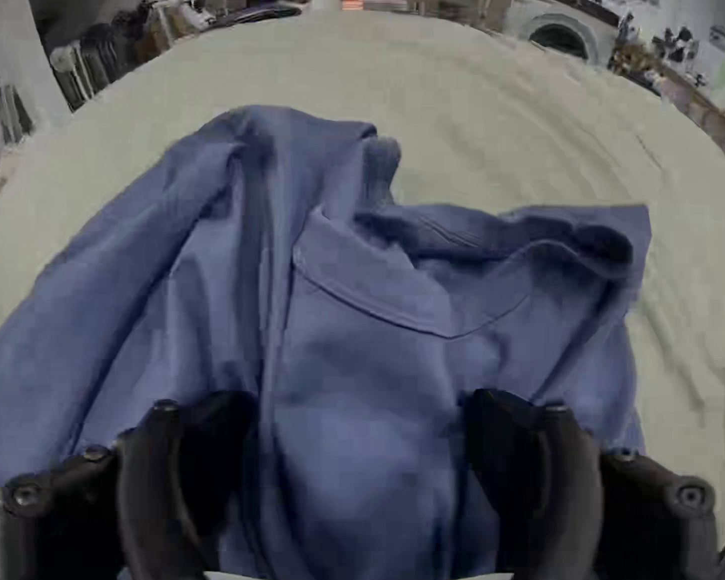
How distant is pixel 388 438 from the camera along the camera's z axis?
12.1 cm

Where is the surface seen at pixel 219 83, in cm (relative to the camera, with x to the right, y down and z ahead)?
(-16.2, -23.0, 23.6)

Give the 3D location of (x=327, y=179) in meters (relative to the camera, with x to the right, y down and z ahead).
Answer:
(-0.021, -0.067, 0.163)

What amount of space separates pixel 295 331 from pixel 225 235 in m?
0.07

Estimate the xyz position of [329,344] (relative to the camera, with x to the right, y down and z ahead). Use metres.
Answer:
(-0.016, 0.026, 0.133)

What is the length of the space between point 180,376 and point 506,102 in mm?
346

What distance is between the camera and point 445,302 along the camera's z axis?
14.7 centimetres

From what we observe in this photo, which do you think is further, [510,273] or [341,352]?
[510,273]

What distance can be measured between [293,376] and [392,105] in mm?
215

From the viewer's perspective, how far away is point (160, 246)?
0.444 feet

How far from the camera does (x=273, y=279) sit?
0.14 m

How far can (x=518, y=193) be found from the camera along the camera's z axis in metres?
0.16

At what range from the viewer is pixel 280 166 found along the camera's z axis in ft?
0.51

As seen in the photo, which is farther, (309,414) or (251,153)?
(251,153)

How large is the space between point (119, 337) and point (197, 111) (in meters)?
0.21

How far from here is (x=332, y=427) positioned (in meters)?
0.12

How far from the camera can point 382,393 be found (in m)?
0.13

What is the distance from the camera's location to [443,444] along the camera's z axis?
0.403ft

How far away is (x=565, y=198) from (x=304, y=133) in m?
0.19

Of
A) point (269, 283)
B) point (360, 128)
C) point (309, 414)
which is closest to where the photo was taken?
point (309, 414)

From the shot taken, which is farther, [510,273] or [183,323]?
[510,273]

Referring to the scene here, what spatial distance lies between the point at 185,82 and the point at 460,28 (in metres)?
0.61

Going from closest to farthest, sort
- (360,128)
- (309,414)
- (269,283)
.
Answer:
(309,414) → (269,283) → (360,128)
